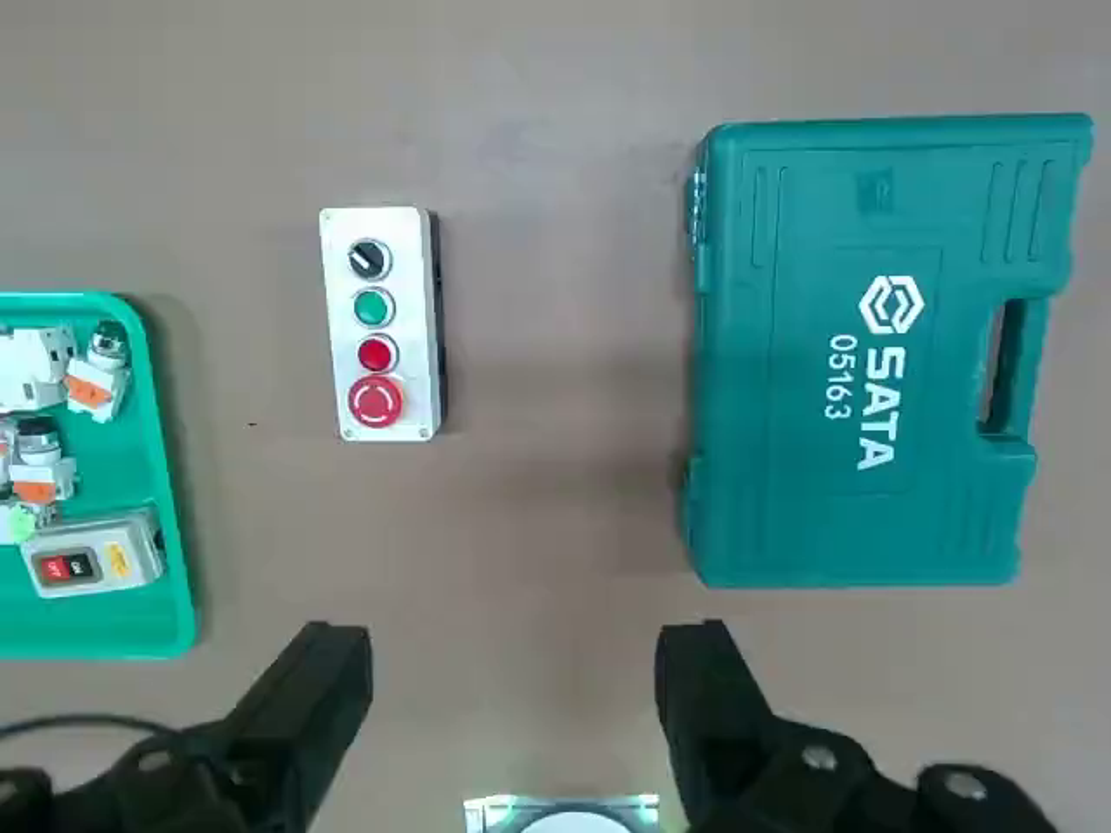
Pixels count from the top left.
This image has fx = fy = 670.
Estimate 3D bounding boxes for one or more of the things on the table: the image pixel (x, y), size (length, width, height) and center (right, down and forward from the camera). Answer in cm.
green plastic tool case: [874, 295], [33.6, 25.9, 7.2], [23.1, -4.2, 51.1] cm

